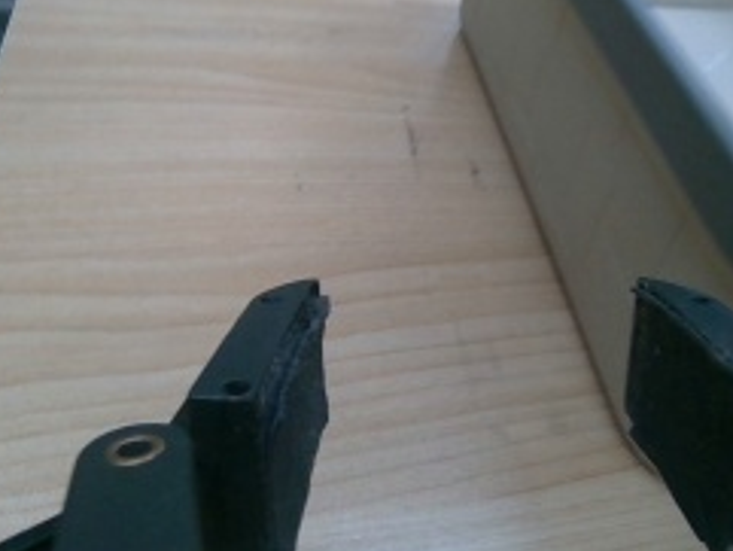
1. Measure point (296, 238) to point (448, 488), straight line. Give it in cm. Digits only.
9.1
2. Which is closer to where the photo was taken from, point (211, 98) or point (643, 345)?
point (643, 345)
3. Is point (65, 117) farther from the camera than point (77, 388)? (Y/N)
Y
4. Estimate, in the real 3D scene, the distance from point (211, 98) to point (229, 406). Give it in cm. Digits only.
20.2
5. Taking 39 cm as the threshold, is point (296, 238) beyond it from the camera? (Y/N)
N
